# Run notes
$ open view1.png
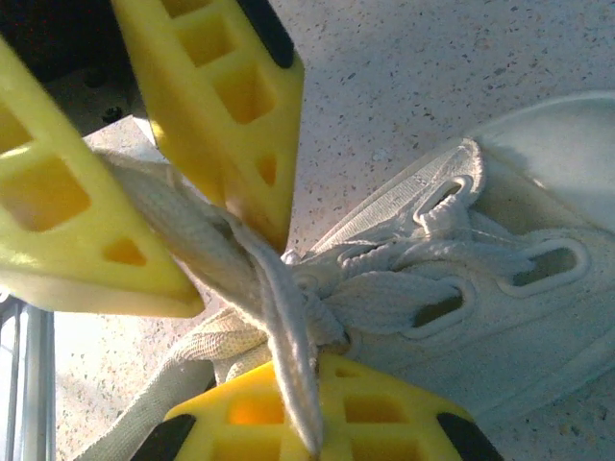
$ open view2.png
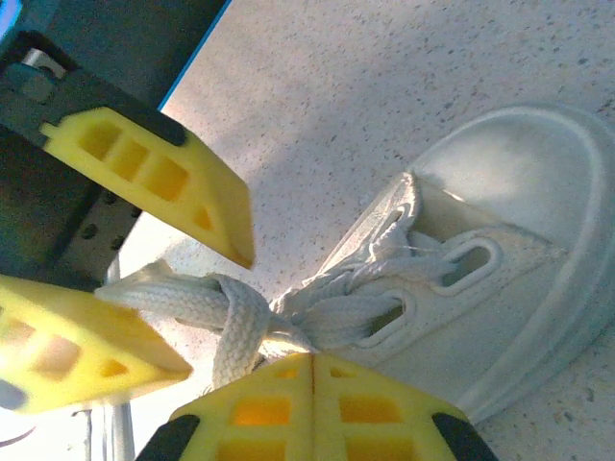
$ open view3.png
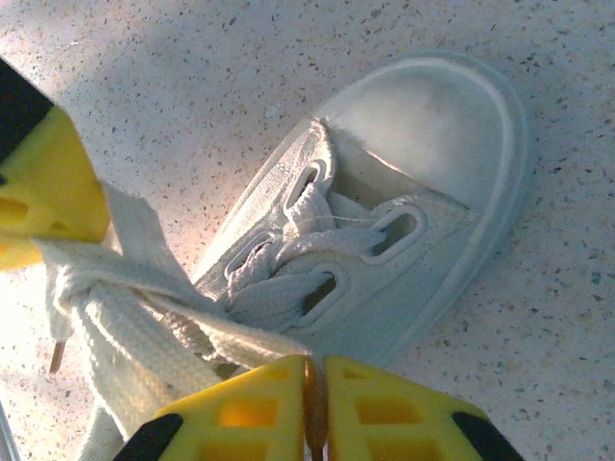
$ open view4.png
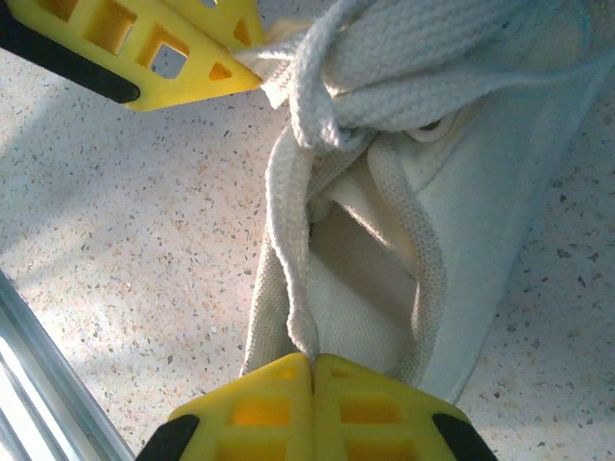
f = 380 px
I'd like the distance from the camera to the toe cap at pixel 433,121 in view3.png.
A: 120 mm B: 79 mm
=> A
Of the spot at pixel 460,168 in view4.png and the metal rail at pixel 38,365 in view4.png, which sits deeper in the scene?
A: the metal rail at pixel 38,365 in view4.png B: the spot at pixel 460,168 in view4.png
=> A
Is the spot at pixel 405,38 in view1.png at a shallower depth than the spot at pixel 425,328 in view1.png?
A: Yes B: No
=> B
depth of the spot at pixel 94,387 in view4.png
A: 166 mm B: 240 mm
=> B
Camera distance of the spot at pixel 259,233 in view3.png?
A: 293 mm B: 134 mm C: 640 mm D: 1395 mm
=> B
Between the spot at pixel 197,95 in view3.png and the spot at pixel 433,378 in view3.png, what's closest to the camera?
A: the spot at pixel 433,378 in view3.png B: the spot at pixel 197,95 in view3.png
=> A
